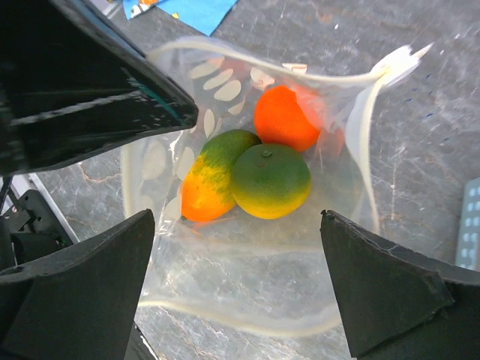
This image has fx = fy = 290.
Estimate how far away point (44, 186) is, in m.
0.424
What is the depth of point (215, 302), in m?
0.338
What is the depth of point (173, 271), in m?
0.356
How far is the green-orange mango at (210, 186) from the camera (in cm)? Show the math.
Physical span ≈ 10.3 cm
Endpoints: (197, 221), (234, 130)
Apparent span = √((234 - 197)² + (221 - 130)²) = 98 px
Depth = focal length × physical span / apparent span = 290 × 10.3 / 98 = 30.5 cm
